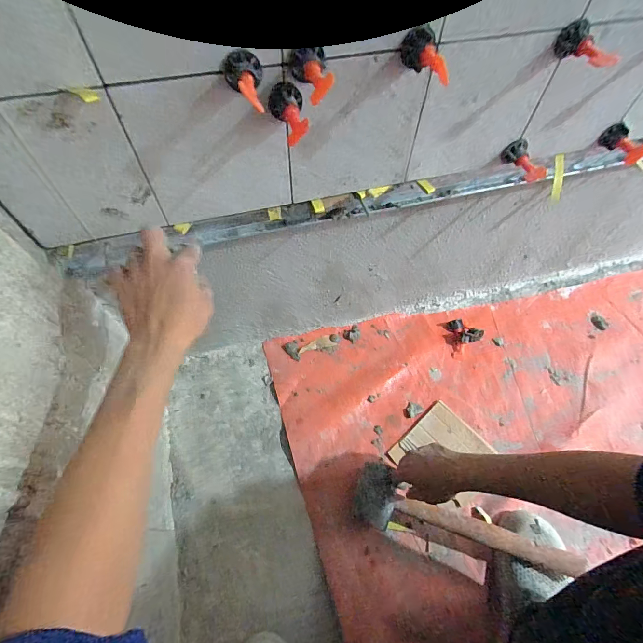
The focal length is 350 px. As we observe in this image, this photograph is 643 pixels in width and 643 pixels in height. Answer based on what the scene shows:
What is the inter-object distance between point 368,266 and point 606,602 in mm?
523

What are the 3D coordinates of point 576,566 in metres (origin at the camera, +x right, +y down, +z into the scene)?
(0.353, 0.340, 0.490)

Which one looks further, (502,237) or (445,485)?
(502,237)

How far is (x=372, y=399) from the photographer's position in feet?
2.27

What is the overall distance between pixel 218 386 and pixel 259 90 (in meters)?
0.53

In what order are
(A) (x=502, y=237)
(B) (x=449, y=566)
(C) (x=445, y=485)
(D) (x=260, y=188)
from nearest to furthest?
1. (D) (x=260, y=188)
2. (C) (x=445, y=485)
3. (B) (x=449, y=566)
4. (A) (x=502, y=237)

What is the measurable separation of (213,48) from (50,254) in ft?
0.95

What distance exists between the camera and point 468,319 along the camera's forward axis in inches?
31.40

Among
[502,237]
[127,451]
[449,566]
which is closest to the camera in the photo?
[127,451]

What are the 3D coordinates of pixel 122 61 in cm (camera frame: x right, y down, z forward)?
(-15.9, -20.8, 28.6)

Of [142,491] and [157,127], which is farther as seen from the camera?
[157,127]

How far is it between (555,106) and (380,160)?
22.4cm

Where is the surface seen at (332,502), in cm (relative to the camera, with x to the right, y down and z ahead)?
(1.8, 30.7, 59.3)

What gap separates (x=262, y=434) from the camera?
0.66 meters

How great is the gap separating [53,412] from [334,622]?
1.595ft

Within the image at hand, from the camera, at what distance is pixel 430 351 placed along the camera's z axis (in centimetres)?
75.2

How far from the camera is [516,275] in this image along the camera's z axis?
81.5cm

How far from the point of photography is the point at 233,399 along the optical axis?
27.21 inches

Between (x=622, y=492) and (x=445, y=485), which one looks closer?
(x=622, y=492)

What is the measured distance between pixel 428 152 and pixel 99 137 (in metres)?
0.36

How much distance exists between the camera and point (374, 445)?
0.65 metres

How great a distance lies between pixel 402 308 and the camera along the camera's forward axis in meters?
0.79

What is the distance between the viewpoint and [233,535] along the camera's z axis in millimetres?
578
